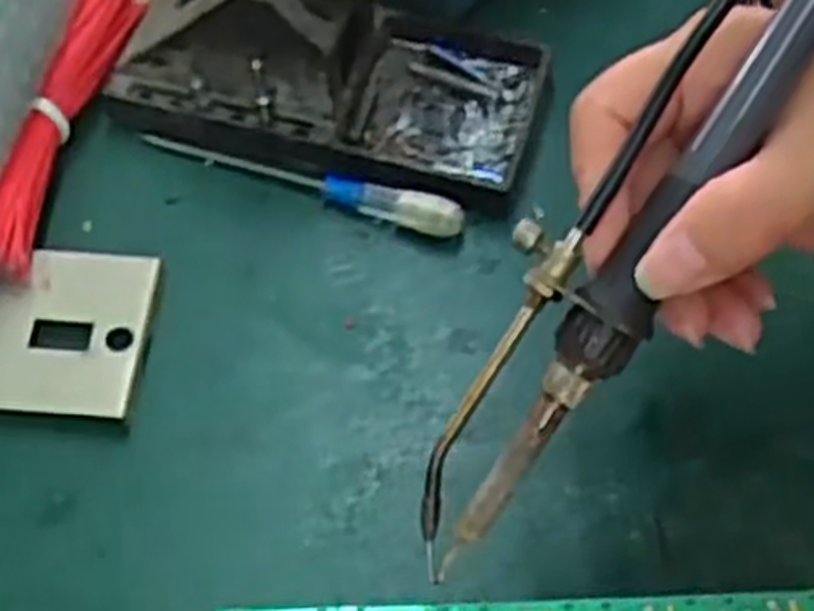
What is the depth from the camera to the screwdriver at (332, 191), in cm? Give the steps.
Opposite edges: (142, 139), (464, 226)
Physical span across the view ≈ 12.4 cm
Apparent span = √((464 - 142)² + (226 - 139)²) = 334 px
Focal length ≈ 1150 px
Distance from the camera = focal length · physical span / apparent span = 1150 · 12.4 / 334 = 42.7 cm
